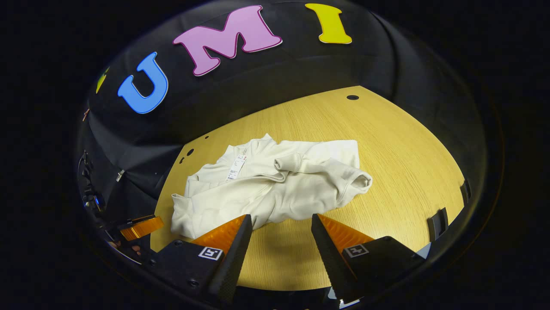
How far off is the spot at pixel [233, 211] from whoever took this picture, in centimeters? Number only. 27.5
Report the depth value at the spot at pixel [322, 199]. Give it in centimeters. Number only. 22.7
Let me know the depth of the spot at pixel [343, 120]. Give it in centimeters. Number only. 40.7
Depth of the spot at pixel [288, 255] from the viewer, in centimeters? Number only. 19.1
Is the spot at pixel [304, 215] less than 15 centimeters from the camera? no
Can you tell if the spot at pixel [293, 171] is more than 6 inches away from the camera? yes
